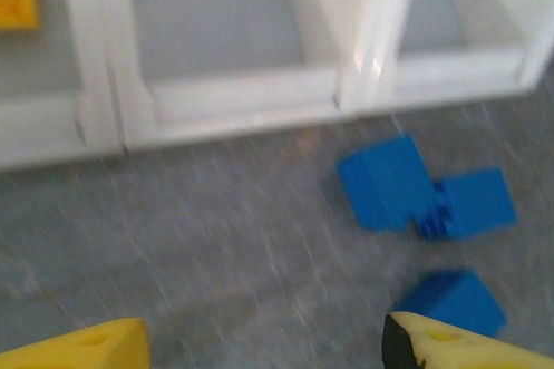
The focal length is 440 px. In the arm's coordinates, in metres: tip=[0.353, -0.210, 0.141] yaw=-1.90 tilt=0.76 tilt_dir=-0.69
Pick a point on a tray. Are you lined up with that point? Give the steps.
Tray: at (241, 96)
Going straight down, the gripper lands at: (184, 309)
Offset right in the picture ~ 0.017 m
Offset up in the picture ~ 0.095 m
Picture right, in the arm's axes = (cos(yaw), sin(yaw)) = (cos(-1.90), sin(-1.90)) = (-0.323, -0.946)
Picture up, in the arm's axes = (-sin(yaw), cos(yaw)) = (0.946, -0.323)
Move = offset right * picture right + offset up * picture up = 0.017 * (-0.323, -0.946) + 0.095 * (0.946, -0.323) = (0.084, -0.047) m
Goal = tip + move = (0.353, -0.210) + (0.084, -0.047) = (0.437, -0.257) m
Length of the move = sqrt(0.084**2 + (-0.047)**2) = 0.096 m
Lined up (within 0.02 m)? 0.096 >= 0.02, so no
